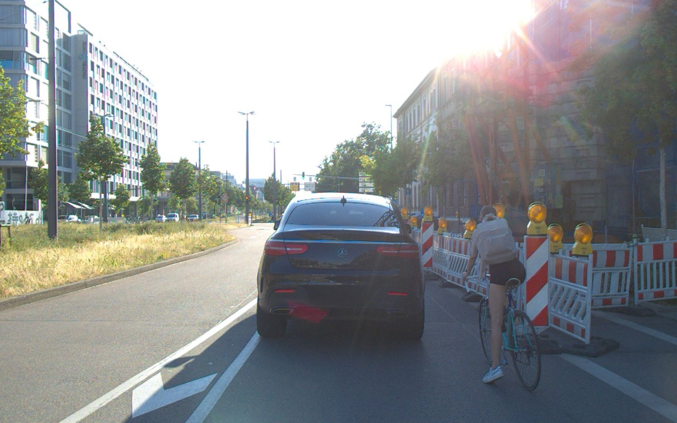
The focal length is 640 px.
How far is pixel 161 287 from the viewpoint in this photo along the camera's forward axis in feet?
41.7

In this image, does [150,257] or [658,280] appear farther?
[150,257]

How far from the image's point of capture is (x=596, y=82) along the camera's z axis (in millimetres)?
12971

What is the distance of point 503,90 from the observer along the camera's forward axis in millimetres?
14589

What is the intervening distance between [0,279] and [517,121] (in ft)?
36.2

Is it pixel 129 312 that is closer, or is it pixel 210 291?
pixel 129 312

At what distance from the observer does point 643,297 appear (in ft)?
33.6

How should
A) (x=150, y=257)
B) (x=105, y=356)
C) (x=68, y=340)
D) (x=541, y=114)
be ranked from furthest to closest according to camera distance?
(x=150, y=257)
(x=541, y=114)
(x=68, y=340)
(x=105, y=356)

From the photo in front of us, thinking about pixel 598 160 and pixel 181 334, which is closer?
pixel 181 334

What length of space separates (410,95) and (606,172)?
45.8 meters

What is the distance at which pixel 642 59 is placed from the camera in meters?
12.2

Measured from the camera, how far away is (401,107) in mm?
67864

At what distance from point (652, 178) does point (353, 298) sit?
1566 centimetres

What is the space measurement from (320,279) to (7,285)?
21.8ft

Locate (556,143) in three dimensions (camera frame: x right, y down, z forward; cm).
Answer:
(570, -169, 1667)

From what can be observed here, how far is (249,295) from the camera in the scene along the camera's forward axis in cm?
1149

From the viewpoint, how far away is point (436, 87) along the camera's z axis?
52.3 meters

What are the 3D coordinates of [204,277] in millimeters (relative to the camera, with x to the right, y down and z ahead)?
(-2994, 1419, 14582)

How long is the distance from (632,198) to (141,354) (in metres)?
14.5

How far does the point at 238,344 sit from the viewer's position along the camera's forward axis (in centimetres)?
745

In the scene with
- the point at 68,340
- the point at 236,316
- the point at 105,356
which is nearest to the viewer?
the point at 105,356

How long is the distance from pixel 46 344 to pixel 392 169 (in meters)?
37.2

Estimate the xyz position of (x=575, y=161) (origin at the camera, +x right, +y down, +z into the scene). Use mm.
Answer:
(5996, -1216, 16156)
